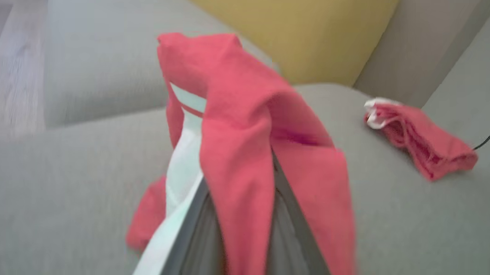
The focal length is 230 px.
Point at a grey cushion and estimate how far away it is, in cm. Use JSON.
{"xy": [111, 12], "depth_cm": 62.2}
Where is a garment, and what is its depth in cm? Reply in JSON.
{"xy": [440, 153], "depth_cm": 31.0}
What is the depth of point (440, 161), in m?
0.313
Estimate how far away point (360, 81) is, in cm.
83.0
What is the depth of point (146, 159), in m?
0.236
